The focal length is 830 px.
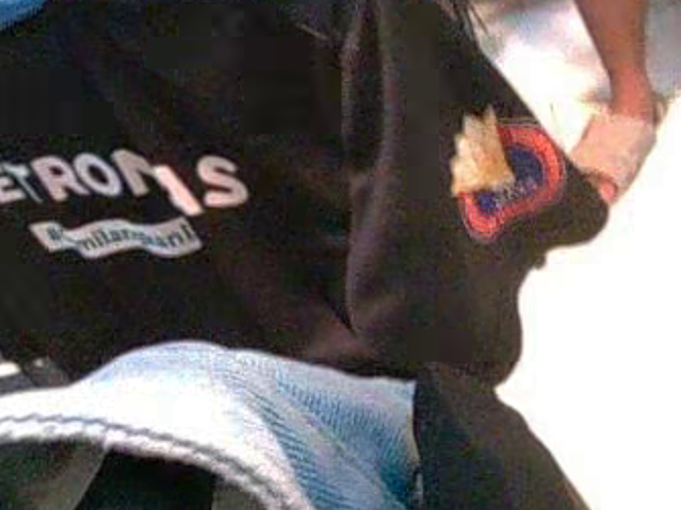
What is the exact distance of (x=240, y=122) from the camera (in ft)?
1.495

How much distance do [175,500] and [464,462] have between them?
2.9cm

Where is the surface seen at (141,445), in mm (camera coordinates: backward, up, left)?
(-66, -16, 16)

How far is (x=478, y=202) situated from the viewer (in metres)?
0.446

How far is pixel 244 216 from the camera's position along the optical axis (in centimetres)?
50.2

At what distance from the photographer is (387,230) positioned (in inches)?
17.34

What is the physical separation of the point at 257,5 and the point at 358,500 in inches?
14.15

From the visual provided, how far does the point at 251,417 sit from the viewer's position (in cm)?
7.7

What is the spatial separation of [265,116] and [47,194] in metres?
0.196

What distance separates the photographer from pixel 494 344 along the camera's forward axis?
19.08 inches

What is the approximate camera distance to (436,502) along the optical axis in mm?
85

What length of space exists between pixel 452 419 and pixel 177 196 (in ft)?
1.442

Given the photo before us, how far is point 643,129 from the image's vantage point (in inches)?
53.36

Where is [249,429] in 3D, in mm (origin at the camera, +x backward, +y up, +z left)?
(-74, -16, 8)

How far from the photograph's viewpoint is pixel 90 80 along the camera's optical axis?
46.9 centimetres

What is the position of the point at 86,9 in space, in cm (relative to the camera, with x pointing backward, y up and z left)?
(-43.5, 13.2, 13.7)
